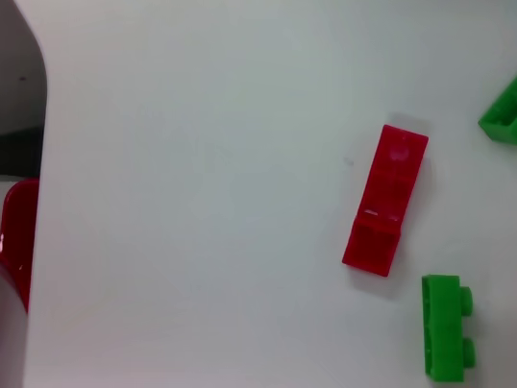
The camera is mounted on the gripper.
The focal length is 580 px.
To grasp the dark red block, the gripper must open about 1.5 cm.
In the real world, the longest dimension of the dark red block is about 4.9 cm.
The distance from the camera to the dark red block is 19.4 cm.
